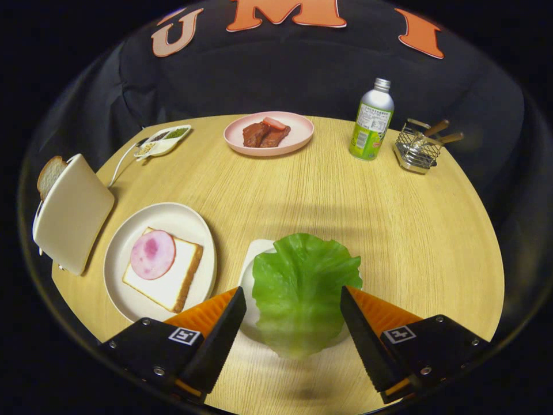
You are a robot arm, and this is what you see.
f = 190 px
How far off is pixel (180, 105) from the pink plate at (298, 131)? I need it in inches. Just the number.
26.2
Point to the tabletop, then give the depth in inches.
(393, 219), 9.7 in
Could you tell me how far apart the lettuce leaf at (300, 290) and pixel (334, 172) really are? I need it in inches. Just the number.
9.8
What is the distance between pixel (217, 226) and the upright green-labelled bottle at (371, 121), measured point to point? I need it in inches. Just the number.
12.6
